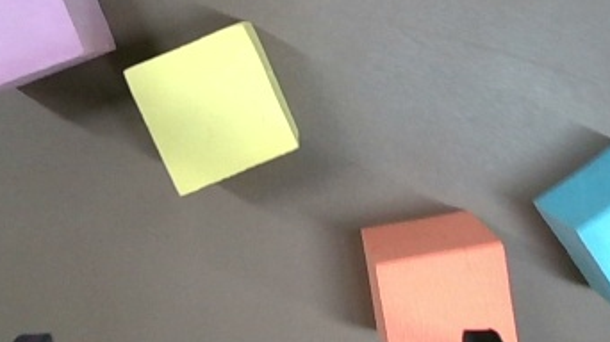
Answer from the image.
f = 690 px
[request] If the yellow block @ <207, 95> and the red block @ <437, 268> were both pushed leftward across the camera's view, which of the yellow block @ <207, 95> or the red block @ <437, 268> would be in the lead?
[reply] the yellow block
[request] To drag the pink block @ <9, 4> toward the centre of the photo, which way should it be pulled, right or left?
[reply] right
[request] A gripper sweeps horizontally across the image from the right edge to the left edge. Which does it pass first, the yellow block @ <207, 95> or the red block @ <437, 268>?
[reply] the red block
[request] When the pink block @ <9, 4> is dragged toward the photo's centre, which side of it leads, right or left?
[reply] right
